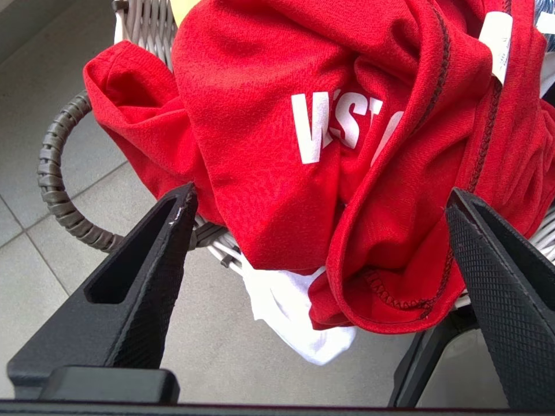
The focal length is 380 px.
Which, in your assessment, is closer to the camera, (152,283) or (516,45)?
(152,283)

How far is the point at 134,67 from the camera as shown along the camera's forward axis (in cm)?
22.7

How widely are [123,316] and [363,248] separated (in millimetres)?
101

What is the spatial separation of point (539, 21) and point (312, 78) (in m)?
0.142

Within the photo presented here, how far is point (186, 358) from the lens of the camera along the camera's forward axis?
0.697m

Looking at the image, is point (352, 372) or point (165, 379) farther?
point (352, 372)

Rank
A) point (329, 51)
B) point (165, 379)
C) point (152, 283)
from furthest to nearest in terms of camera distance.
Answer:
1. point (329, 51)
2. point (152, 283)
3. point (165, 379)

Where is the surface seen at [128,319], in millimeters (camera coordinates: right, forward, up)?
(-29, 73, -21)

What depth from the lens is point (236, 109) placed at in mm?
150

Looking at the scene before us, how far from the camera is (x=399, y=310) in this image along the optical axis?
0.546ft

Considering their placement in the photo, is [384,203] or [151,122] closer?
[384,203]

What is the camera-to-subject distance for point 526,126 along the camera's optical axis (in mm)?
160

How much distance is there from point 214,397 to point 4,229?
0.502m

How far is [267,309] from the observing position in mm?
264

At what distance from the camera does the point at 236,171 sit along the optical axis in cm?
16.0

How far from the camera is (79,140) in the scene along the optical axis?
63.8 centimetres

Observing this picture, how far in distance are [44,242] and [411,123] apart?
75.1 centimetres

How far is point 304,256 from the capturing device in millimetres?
159

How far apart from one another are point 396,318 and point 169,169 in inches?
5.76

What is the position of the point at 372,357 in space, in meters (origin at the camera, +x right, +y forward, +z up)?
(0.160, 0.627, -0.254)

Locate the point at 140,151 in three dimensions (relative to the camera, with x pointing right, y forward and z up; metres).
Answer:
(-0.087, 0.239, 0.036)

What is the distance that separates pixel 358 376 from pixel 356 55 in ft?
2.034

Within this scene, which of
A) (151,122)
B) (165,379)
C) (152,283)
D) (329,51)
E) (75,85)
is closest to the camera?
(165,379)
